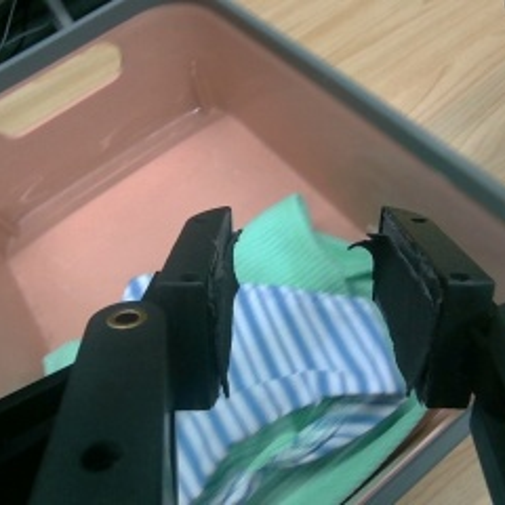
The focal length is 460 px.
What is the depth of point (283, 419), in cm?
18.3
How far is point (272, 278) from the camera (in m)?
0.22
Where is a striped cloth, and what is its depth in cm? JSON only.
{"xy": [312, 352], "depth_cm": 20.3}
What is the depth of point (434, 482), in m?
0.19
